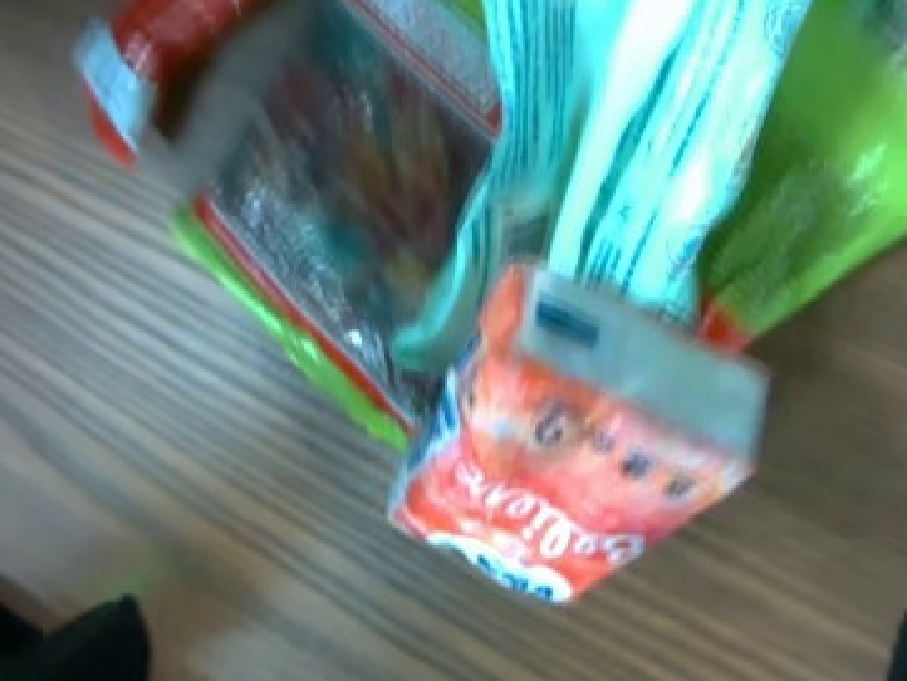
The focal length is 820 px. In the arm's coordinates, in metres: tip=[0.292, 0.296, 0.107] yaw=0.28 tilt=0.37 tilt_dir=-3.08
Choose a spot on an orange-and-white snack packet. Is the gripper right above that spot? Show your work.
Orange-and-white snack packet: at (589, 438)
Going straight down, the gripper lands at: (617, 465)
Gap right in the image ≈ -0.005 m
Gap up in the image ≈ 0.005 m
Image right, in the arm's axes = (cos(yaw), sin(yaw)) = (cos(0.28), sin(0.28)) = (0.961, 0.276)
Image up, in the arm's axes = (-sin(yaw), cos(yaw)) = (-0.276, 0.961)
Move = gap right × image right + gap up × image up = -0.005 × (0.961, 0.276) + 0.005 × (-0.276, 0.961) = (-0.006, 0.003) m
New position = tip + move = (0.292, 0.296) + (-0.006, 0.003) = (0.286, 0.299) m
Length of the move = √((-0.006)² + 0.003²) = 0.007 m
Lined up (within 0.02 m)? 0.007 < 0.02, so yes
